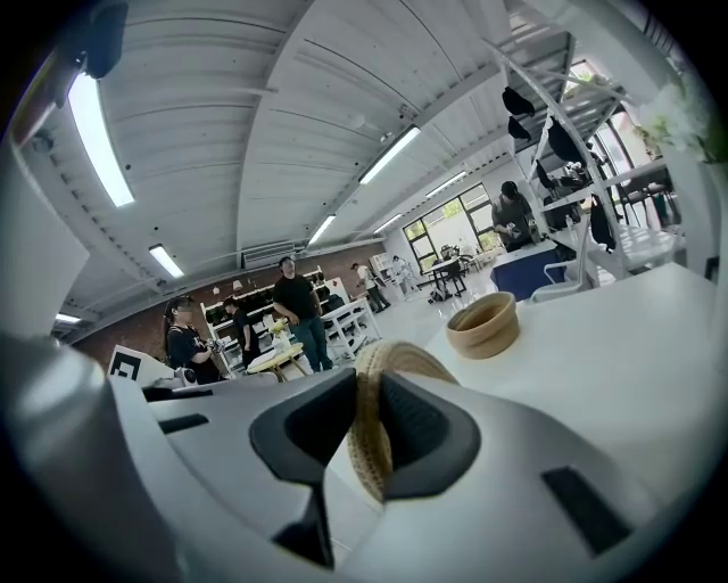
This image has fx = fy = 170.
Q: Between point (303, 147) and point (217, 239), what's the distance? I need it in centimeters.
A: 236 centimeters
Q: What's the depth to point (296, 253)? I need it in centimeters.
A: 450 centimeters
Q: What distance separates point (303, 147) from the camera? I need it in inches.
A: 69 inches
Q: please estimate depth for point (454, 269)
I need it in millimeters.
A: 4007 millimeters
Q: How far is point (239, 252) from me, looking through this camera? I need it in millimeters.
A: 3115 millimeters
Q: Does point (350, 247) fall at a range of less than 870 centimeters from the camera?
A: Yes
